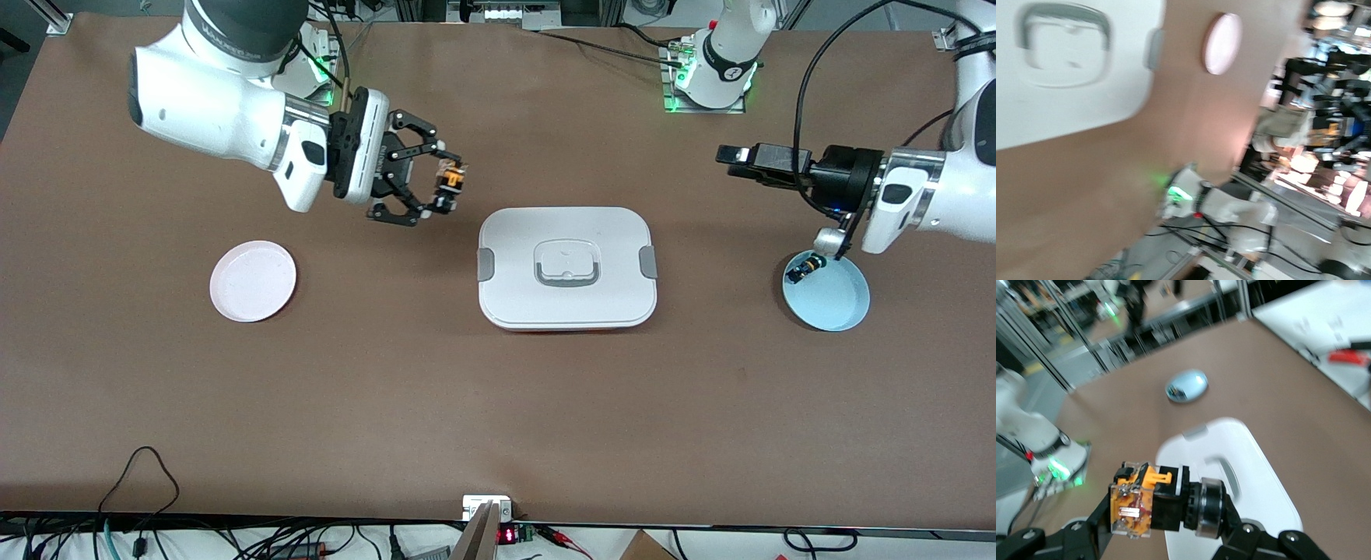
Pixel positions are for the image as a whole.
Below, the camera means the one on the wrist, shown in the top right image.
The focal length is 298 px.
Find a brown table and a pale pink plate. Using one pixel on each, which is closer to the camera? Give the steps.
Brown table: at (1076, 212), depth ≈ 75.6 cm
Pale pink plate: at (1221, 44), depth ≈ 93.9 cm
Depths: 75.6 < 93.9
Answer: brown table
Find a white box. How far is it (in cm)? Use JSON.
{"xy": [1044, 74], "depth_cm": 35.3}
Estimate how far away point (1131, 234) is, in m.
1.080
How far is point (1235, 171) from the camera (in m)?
1.862
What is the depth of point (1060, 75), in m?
0.371
